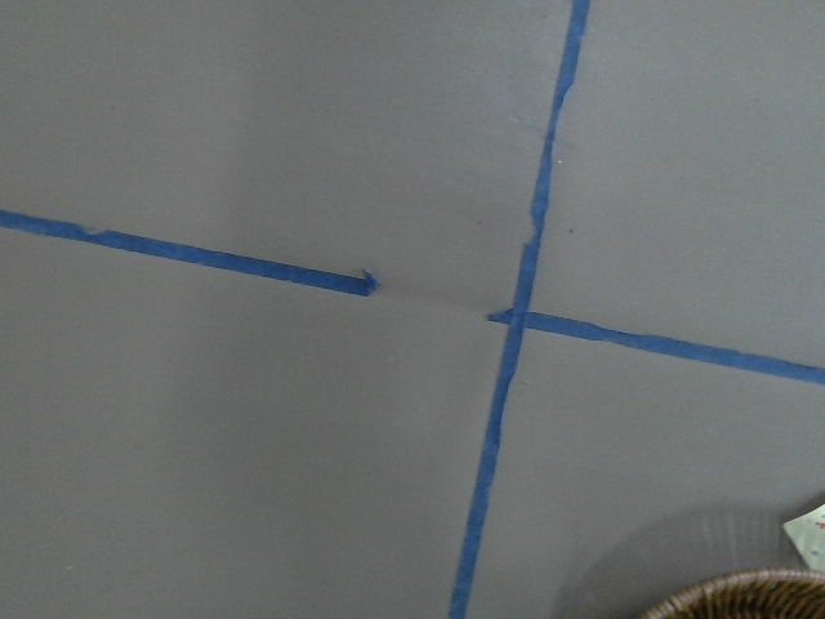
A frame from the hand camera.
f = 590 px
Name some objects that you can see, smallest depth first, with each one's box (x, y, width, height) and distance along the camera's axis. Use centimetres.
- blue tape: [449, 0, 140, 619]; 35.5 cm
- blue tape: [490, 310, 335, 74]; 35.6 cm
- blue tape: [0, 210, 379, 87]; 36.2 cm

